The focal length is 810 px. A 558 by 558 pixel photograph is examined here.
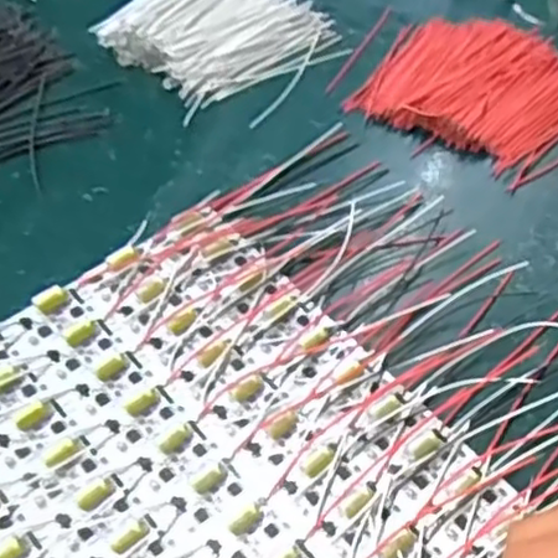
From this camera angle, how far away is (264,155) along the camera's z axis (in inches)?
16.60

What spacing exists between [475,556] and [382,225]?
165 mm

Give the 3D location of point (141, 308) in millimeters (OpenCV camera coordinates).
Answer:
(-57, 14, 363)

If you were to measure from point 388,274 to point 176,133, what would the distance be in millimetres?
138

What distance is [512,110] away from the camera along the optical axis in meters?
0.411

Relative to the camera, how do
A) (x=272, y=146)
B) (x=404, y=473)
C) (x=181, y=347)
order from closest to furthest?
1. (x=404, y=473)
2. (x=181, y=347)
3. (x=272, y=146)

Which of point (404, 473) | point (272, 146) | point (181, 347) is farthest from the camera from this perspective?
point (272, 146)

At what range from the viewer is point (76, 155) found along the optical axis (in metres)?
0.429

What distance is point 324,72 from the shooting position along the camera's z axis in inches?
17.89

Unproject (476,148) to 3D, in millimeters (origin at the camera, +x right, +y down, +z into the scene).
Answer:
(100, -65, 408)

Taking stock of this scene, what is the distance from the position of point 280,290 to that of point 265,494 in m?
0.097

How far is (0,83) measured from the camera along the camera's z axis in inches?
18.01

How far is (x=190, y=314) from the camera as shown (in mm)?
357

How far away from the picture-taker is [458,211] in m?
0.379

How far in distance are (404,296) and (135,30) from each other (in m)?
0.215

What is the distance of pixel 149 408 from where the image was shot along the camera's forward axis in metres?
0.331

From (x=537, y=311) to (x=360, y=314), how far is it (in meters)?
0.078

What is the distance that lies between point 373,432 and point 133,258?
0.443ft

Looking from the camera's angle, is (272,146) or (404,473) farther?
(272,146)

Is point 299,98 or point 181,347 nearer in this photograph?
point 181,347

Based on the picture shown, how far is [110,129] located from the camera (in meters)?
0.439

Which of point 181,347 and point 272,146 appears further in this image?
point 272,146

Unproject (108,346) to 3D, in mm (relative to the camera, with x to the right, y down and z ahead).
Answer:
(-69, 30, 353)
